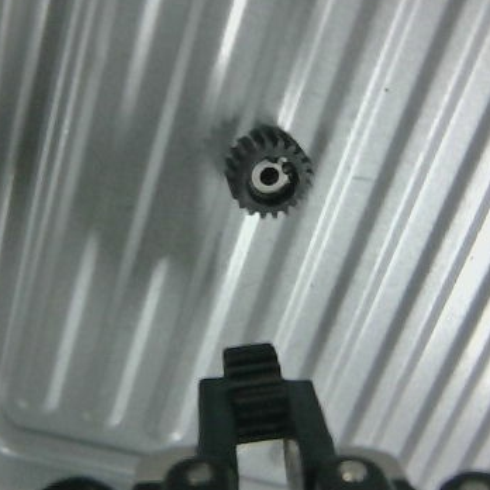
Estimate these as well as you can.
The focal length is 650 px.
To pick up the small black toothed bearing gear, how wide is it across, in millimetres? -> 20
What's the camera depth reading for the ribbed metal tray, in millimetres? -> 160
